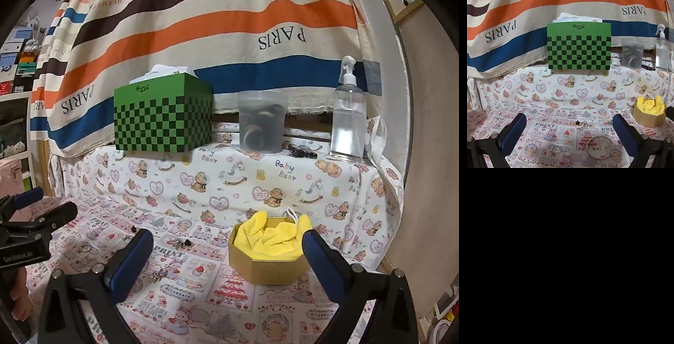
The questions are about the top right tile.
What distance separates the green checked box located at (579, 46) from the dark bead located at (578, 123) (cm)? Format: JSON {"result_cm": 20.4}
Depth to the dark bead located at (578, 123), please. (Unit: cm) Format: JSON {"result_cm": 26.3}
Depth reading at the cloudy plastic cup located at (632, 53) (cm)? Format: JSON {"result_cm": 28.9}
